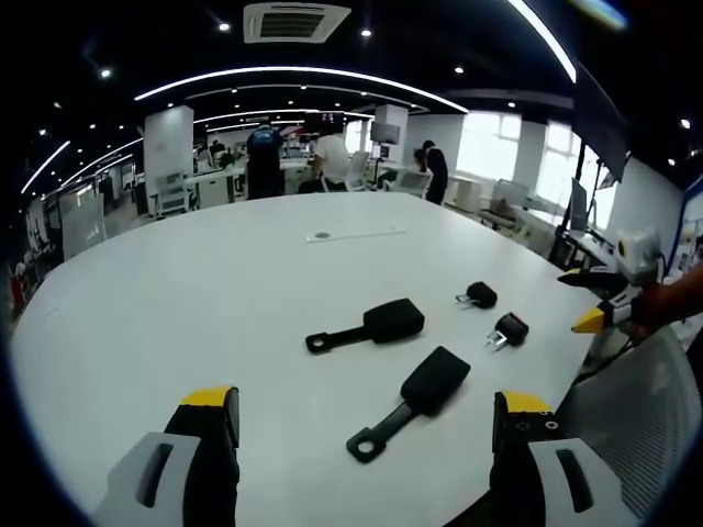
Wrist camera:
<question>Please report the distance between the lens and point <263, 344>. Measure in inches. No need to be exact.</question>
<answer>11 inches.</answer>
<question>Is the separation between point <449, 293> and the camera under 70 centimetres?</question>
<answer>Yep.</answer>
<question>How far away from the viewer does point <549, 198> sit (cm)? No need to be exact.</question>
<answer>309 centimetres.</answer>
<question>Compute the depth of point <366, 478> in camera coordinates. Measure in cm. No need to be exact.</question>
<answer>15 centimetres.</answer>
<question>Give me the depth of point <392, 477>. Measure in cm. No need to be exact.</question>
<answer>15 centimetres.</answer>
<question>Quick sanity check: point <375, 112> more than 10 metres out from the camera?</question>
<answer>Nope.</answer>
